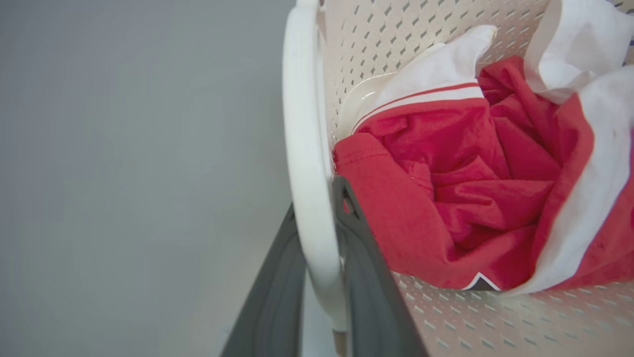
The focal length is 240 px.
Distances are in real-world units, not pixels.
Euclidean distance pixel 378,86 to pixel 346,35:
6.3 centimeters
pixel 547,131 to pixel 112,238 straight line:
36.7 centimeters
more distant: pixel 547,131 or pixel 251,174:
Pixel 251,174
more remote of pixel 112,238 and pixel 346,35:
Pixel 112,238
